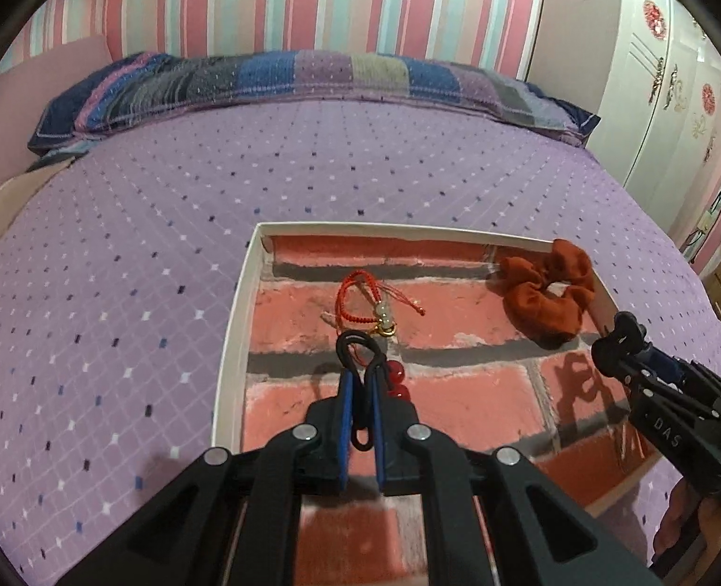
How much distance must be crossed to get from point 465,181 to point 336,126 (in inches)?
11.13

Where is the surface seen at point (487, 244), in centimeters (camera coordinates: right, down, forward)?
(11.8, -4.5, 24.9)

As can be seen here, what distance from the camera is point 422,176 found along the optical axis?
369 millimetres

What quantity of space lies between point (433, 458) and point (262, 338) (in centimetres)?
15.2

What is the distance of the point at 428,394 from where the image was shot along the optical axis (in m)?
0.17

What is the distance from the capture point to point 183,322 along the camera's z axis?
0.19 m

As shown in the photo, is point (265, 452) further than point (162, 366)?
No

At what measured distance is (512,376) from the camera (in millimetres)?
186

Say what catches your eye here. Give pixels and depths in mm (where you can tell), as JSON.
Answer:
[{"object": "white wardrobe", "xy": [665, 109]}, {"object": "purple diamond-print bedspread", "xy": [124, 274], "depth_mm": 215}, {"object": "rust-orange scrunchie", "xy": [547, 293]}, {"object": "patchwork pillow", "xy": [288, 85], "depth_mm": 636}, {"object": "shallow white-rimmed tray", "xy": [232, 330], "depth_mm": 154}]

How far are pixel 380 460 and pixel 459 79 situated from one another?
1012 millimetres

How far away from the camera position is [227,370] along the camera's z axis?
0.455 feet

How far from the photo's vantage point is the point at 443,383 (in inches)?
7.04

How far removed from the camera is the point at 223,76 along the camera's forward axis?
59.9 cm

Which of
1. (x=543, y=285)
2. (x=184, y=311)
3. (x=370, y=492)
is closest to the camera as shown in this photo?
(x=370, y=492)

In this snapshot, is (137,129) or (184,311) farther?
(137,129)

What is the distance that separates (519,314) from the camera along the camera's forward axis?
217mm

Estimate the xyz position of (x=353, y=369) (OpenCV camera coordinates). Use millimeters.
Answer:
(-3, 35, 129)

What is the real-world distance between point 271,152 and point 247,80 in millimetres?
480
